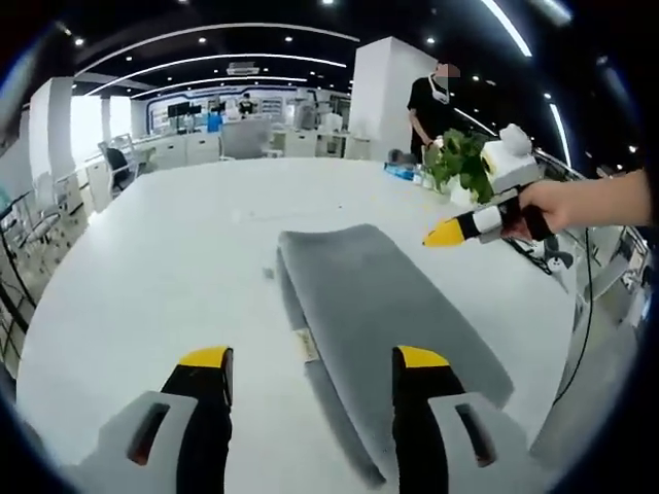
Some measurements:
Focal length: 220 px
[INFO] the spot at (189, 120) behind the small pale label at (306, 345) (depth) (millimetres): 3746
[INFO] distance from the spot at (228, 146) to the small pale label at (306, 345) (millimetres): 2279
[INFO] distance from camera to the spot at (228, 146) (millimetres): 1910
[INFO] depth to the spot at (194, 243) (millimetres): 328
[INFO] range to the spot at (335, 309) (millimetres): 241
